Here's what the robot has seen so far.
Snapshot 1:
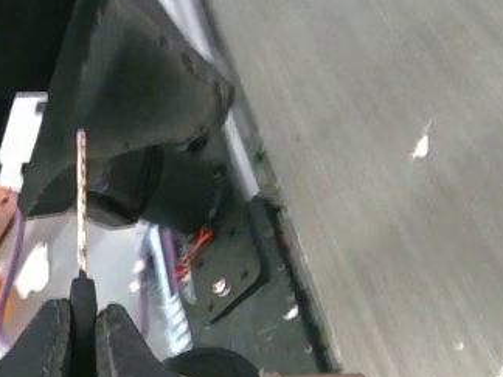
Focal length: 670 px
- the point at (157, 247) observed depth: 23 inches.
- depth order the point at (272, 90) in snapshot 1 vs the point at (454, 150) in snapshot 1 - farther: The point at (272, 90) in snapshot 1.
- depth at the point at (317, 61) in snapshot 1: 20 inches.
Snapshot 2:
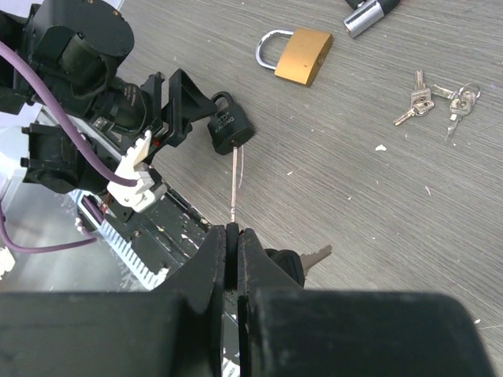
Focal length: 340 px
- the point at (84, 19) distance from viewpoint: 10 inches.
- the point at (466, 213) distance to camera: 13 inches.
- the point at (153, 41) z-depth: 23 inches.
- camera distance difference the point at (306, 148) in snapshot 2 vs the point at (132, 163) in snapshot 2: 2 inches.
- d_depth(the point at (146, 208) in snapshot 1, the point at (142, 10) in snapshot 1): 11 inches.
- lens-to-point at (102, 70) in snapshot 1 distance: 8 inches.
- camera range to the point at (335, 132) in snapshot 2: 16 inches.
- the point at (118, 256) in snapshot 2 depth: 21 inches.
